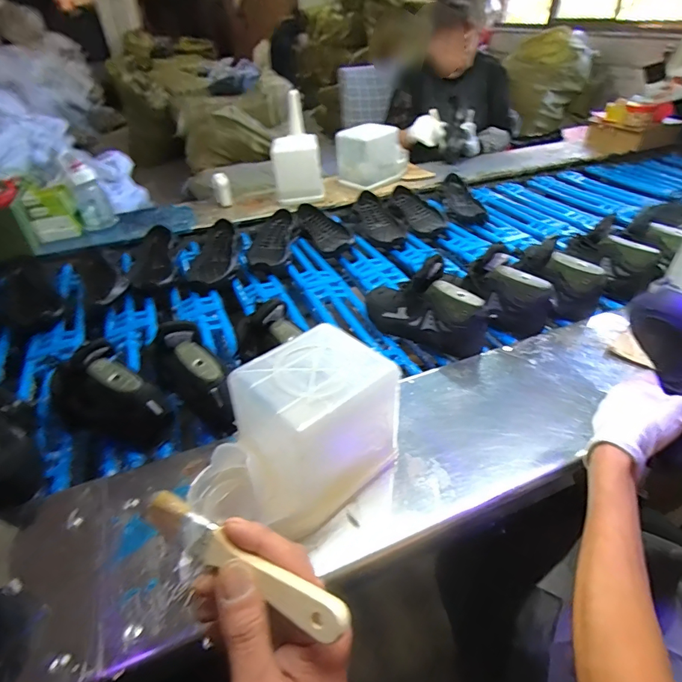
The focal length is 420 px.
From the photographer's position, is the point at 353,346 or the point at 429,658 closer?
the point at 353,346

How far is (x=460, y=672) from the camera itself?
3.015 ft

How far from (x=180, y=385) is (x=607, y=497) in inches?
21.42

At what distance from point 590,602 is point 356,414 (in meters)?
0.259

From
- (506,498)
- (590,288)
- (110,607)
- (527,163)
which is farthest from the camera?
(527,163)

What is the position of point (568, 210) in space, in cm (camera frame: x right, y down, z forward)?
(69.5, -40.1, 128.3)

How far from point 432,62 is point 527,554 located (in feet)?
5.327

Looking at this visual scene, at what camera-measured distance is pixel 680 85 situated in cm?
160.4

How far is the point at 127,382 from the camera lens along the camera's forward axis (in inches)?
22.31

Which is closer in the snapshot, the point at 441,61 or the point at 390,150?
the point at 390,150

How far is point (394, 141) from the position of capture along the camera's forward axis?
132.2 centimetres

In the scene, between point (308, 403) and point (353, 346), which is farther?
point (353, 346)

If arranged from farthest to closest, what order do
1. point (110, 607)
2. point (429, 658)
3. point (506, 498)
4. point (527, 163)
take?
point (527, 163) > point (429, 658) > point (506, 498) > point (110, 607)

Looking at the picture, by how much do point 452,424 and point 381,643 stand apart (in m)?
0.666

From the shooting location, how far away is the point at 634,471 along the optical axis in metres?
0.421

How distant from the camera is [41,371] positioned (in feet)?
2.506

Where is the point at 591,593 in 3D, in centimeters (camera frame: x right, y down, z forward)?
(21.6, 21.7, 36.1)

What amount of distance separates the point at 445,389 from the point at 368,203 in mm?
768

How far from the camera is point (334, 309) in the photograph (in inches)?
36.90

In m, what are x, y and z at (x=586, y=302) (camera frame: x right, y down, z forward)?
(0.464, -0.073, 0.793)

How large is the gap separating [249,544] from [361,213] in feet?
3.567

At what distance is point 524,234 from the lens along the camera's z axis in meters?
1.170

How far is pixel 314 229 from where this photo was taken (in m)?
1.162
